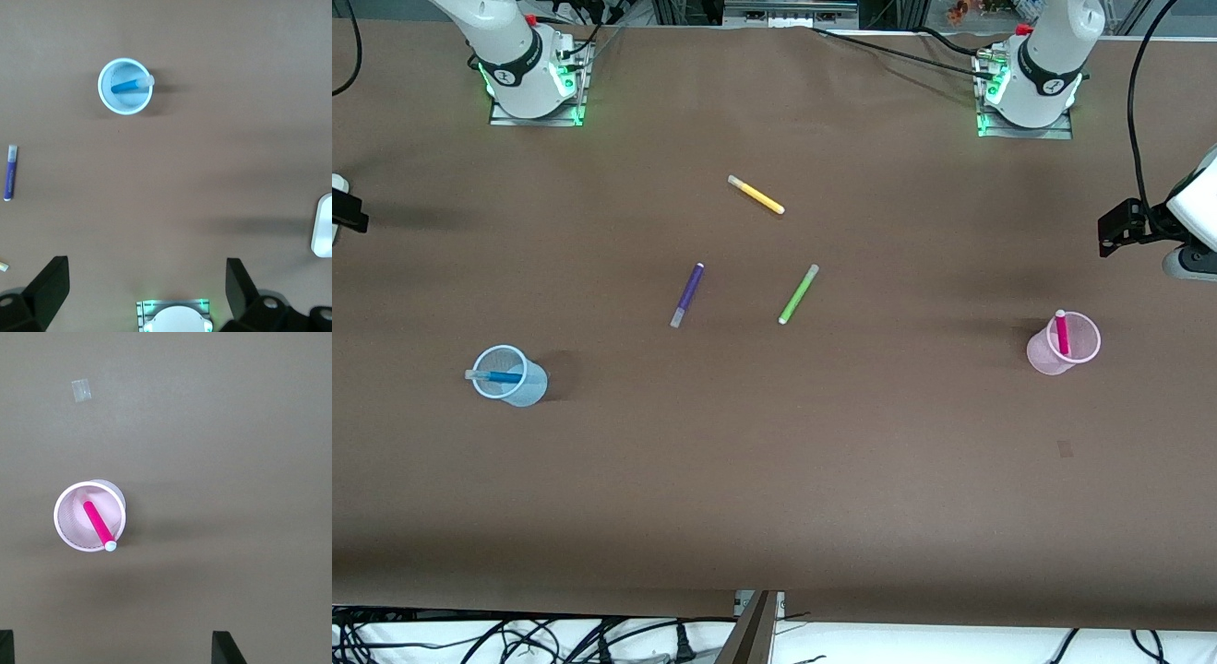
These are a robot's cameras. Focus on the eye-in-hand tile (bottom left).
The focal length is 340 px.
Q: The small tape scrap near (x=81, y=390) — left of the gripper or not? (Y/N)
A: Y.
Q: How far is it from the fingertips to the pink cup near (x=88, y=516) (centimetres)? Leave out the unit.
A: 30.9
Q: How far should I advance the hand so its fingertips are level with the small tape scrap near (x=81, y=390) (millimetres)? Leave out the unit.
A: 344
